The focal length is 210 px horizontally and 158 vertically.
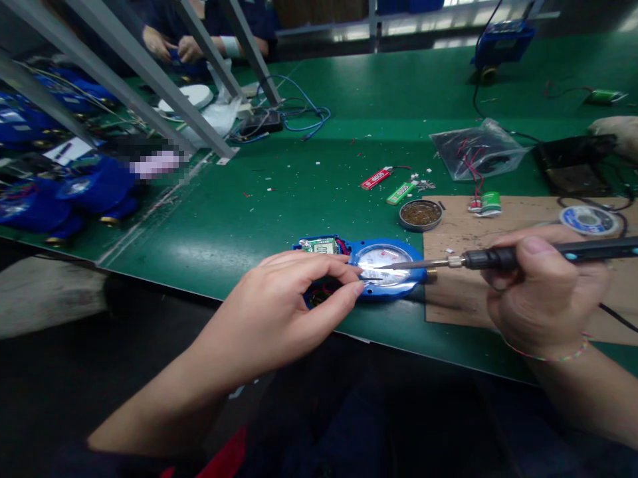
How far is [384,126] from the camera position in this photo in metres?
0.522

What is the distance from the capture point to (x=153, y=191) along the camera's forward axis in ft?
1.931

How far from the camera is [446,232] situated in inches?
12.59

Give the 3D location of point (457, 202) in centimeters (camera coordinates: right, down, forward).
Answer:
(24.8, -8.5, 34.7)

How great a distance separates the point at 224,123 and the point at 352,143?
43.0cm

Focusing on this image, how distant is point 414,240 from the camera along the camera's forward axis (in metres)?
0.328

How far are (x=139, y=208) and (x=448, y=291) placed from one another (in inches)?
28.21

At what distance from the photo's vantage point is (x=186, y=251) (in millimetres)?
438

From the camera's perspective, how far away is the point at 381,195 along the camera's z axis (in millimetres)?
398

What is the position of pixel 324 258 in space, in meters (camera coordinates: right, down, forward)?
(0.005, 0.021, 0.161)

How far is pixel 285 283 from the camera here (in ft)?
0.443

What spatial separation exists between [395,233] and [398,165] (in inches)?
8.66

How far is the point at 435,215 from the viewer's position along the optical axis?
0.319 metres

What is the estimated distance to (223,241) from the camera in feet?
1.404

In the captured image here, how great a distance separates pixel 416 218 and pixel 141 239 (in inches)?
22.63

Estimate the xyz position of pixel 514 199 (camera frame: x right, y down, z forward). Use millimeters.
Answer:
(338, -90, 326)
